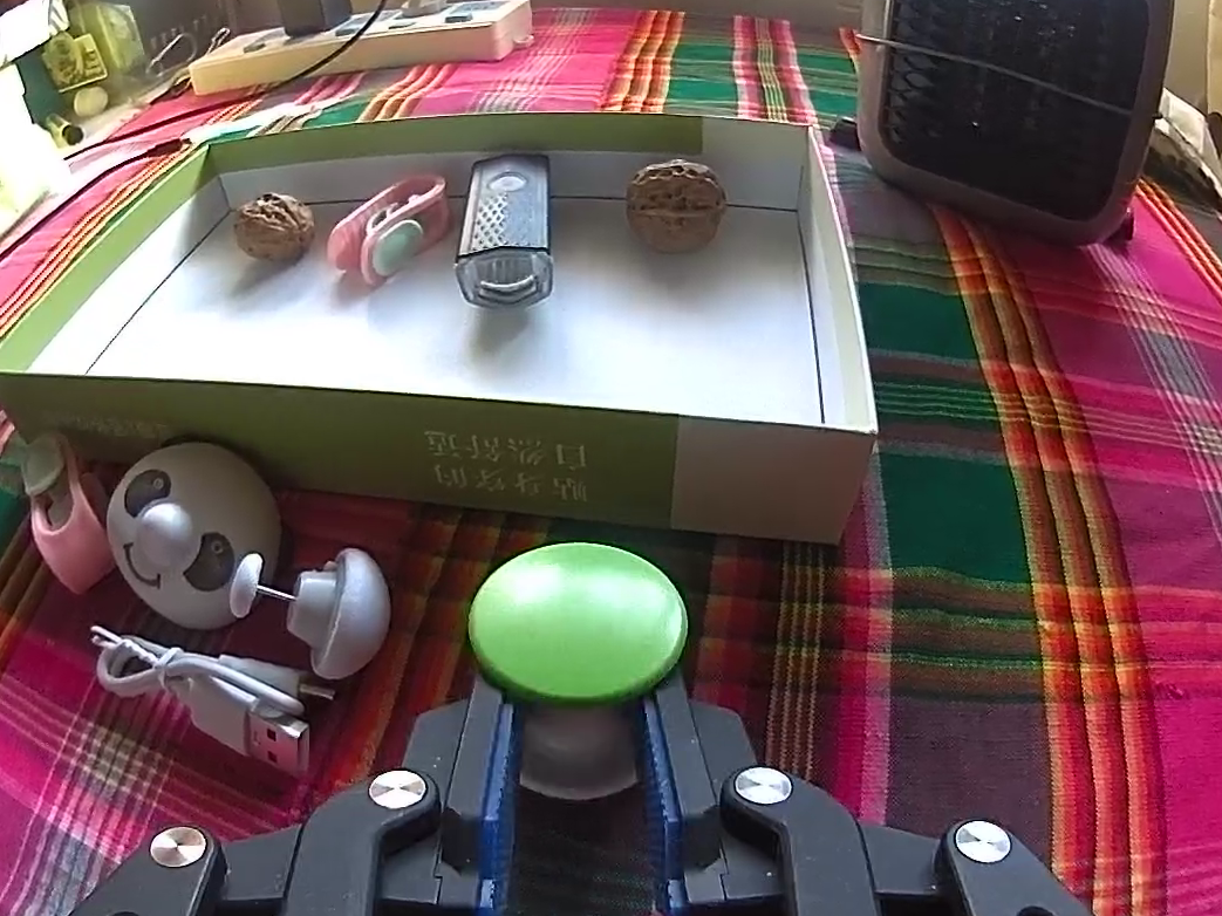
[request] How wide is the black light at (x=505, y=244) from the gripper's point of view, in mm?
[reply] around 26mm
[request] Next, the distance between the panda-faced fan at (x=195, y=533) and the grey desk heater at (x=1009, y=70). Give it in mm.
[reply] around 279mm
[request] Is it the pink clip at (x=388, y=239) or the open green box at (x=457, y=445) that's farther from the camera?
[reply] the pink clip
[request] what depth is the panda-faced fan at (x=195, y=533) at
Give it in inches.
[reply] around 5.5in
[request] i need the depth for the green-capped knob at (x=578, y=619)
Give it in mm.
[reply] around 108mm
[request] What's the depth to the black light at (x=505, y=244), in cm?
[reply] around 19.2cm
